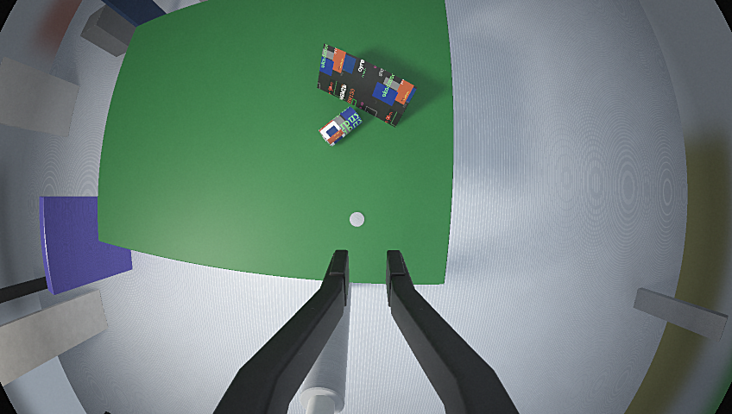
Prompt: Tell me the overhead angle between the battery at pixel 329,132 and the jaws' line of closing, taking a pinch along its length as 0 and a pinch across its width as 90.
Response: 40 deg

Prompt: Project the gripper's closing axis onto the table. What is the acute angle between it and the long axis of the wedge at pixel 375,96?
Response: 29 deg

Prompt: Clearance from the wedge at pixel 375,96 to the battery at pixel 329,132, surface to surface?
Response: 1.5 cm

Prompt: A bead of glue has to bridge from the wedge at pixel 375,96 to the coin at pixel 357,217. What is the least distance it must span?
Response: 15.0 cm

